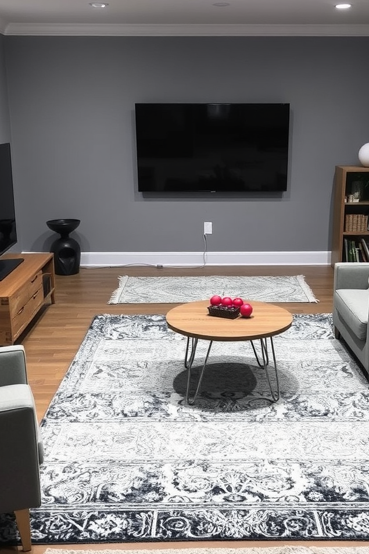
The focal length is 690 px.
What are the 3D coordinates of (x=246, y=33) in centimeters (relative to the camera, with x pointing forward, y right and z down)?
(699, 62, -243)

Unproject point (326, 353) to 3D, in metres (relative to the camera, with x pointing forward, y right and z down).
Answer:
(4.75, 0.99, 0.53)

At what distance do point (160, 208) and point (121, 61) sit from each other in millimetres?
1528

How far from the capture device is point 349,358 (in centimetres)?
463

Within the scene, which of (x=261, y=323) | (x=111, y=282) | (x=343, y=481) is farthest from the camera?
(x=111, y=282)

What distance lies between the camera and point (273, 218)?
7414mm

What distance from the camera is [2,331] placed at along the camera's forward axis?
4.81 m

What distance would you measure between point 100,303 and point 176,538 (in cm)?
358

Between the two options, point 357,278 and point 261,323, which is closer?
point 261,323

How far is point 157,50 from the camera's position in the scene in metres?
7.12

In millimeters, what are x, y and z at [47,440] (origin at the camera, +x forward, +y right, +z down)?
(3584, -703, 840)

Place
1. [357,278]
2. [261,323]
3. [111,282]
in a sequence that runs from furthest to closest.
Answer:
[111,282] → [357,278] → [261,323]

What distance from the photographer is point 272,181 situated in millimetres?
7291

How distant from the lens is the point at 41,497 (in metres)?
2.88

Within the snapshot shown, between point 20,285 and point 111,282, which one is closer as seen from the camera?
point 20,285

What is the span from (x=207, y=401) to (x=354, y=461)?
1.01 meters

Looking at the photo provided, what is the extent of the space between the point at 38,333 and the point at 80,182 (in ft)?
8.14

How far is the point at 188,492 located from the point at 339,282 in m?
2.41

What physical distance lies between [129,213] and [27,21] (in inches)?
81.7

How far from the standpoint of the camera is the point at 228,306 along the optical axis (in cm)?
410

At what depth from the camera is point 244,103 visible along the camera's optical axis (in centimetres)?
716

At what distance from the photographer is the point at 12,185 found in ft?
21.7

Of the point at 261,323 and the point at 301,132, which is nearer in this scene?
the point at 261,323
